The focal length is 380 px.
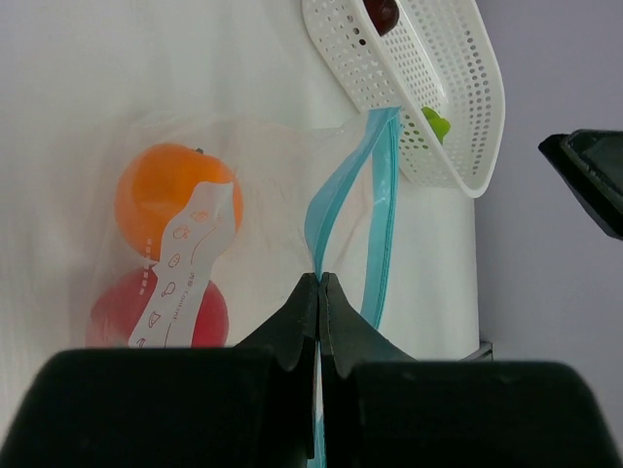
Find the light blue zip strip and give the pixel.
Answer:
[382,185]

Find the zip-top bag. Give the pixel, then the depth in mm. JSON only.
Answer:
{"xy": [273, 156], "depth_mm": 358}

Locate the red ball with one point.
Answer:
(210, 320)

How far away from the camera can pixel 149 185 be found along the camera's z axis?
0.217 m

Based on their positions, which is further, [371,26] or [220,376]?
[371,26]

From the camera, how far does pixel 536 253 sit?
0.658 meters

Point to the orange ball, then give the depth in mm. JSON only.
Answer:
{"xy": [165, 195], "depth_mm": 216}

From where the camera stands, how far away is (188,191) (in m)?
0.221

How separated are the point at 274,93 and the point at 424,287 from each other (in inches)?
13.67

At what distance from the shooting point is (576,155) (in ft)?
0.677

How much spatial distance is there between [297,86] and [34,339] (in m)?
0.305

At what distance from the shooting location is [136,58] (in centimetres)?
27.3

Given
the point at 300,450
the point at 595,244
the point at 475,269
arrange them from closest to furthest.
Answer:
the point at 300,450 < the point at 595,244 < the point at 475,269

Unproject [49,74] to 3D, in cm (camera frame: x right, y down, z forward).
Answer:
(-16.7, -10.0, 23.4)

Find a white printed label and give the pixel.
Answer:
(185, 258)

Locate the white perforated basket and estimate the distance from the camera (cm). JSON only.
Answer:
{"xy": [458, 88], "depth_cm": 59.1}

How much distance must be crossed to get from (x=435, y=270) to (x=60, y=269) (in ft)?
1.591

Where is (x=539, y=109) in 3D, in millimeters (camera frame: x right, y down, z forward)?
(382, -214, 645)

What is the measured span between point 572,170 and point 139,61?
0.294 m

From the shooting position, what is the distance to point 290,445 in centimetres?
6.1

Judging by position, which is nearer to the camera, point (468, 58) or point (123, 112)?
point (123, 112)

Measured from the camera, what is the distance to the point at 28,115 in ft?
0.744

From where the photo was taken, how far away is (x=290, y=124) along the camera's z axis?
376mm
